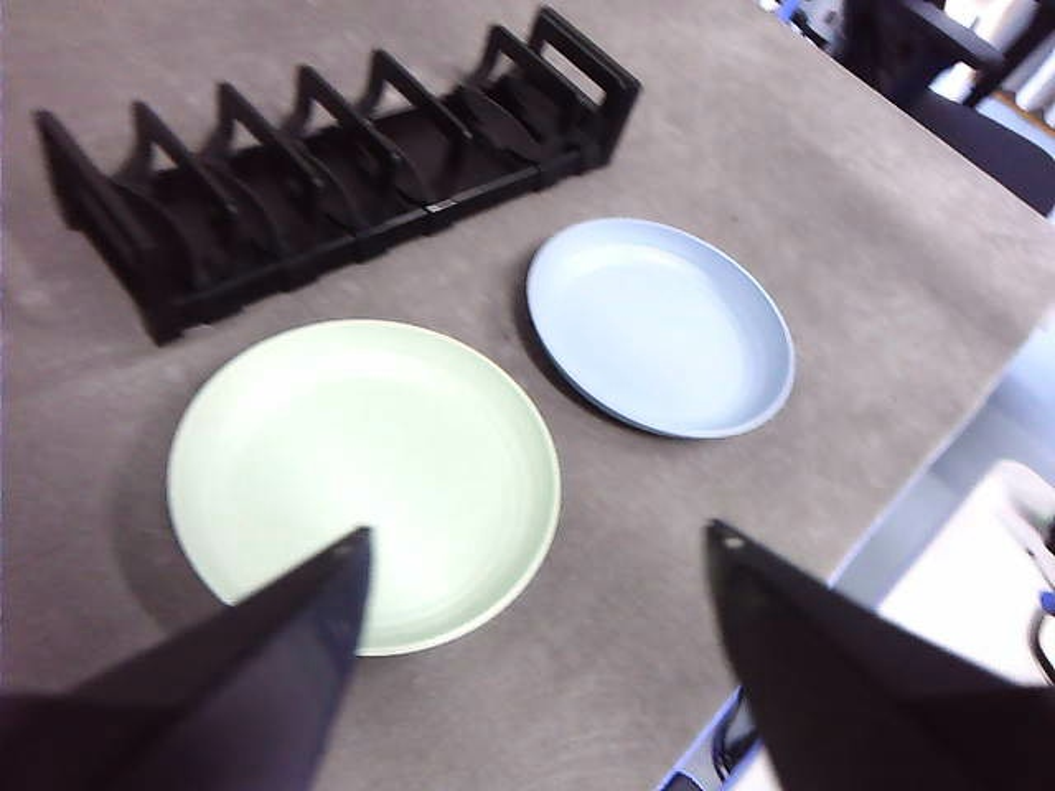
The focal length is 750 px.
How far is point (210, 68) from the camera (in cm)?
58.5
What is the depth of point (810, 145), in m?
0.77
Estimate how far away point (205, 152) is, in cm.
50.8
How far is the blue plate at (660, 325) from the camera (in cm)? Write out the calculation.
Physical size ~ 20.1 cm
Edge pixels: (530, 265), (788, 394)
Size in the image = sqrt((788 - 530)**2 + (394 - 265)**2) = 288 px
Distance = focal length * physical size / size in the image = 750 * 20.1 / 288 = 52.3 cm
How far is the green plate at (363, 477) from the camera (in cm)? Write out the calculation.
Physical size ~ 20.1 cm
Edge pixels: (185, 412), (549, 550)
Size in the image = sqrt((549 - 185)**2 + (550 - 412)**2) = 389 px
Distance = focal length * physical size / size in the image = 750 * 20.1 / 389 = 38.8 cm
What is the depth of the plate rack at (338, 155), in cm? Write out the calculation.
Physical size ~ 40.6 cm
Edge pixels: (81, 230), (627, 120)
Size in the image = sqrt((627 - 81)**2 + (230 - 120)**2) = 557 px
Distance = focal length * physical size / size in the image = 750 * 40.6 / 557 = 54.7 cm
